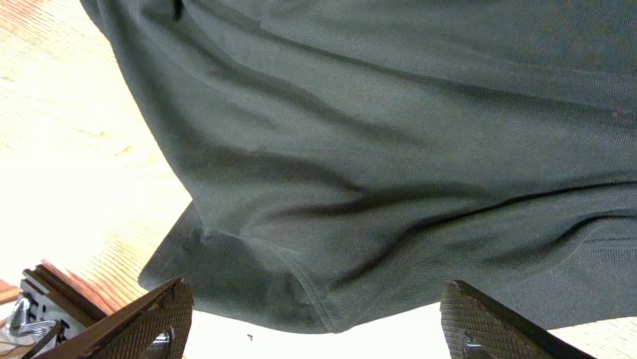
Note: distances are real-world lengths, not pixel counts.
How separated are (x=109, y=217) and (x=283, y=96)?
0.243 meters

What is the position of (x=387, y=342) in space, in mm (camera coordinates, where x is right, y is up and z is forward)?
(58, -131, 257)

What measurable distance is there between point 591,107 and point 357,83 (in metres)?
0.146

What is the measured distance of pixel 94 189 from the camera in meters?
0.354

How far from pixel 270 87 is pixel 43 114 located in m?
0.293

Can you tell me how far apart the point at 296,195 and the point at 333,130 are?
6.1 cm

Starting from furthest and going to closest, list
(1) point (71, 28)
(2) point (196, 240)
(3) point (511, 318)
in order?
(1) point (71, 28)
(2) point (196, 240)
(3) point (511, 318)

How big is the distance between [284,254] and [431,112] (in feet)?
0.528

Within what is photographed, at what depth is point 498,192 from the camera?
217 mm

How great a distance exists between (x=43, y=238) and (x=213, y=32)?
13.53 inches

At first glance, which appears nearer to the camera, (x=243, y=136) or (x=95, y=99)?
(x=243, y=136)

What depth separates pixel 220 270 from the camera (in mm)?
291

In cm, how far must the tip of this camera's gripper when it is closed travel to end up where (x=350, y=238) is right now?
16.3

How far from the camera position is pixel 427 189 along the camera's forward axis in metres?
0.232

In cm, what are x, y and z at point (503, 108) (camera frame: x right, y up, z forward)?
(12.2, 4.6, 20.9)

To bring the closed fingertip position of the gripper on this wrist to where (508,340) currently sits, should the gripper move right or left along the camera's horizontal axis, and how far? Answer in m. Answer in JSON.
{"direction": "right", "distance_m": 0.039}

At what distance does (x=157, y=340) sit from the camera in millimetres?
78

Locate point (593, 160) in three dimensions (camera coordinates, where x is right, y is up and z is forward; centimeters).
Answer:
(17.1, 1.1, 19.6)

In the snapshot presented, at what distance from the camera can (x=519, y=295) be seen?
22.0cm

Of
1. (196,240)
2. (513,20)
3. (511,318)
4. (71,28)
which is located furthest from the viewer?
(71,28)

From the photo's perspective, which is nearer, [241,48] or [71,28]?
[241,48]

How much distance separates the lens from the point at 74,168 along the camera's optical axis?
0.360m

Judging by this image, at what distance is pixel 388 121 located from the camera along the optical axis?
23.6 cm

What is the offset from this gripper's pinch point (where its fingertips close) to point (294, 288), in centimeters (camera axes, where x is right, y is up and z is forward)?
(-1.8, -5.8, 17.7)

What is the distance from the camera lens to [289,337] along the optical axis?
28.9 cm

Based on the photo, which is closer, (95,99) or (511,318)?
(511,318)

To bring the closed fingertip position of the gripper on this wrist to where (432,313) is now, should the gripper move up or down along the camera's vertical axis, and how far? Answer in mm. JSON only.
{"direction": "down", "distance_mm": 67}
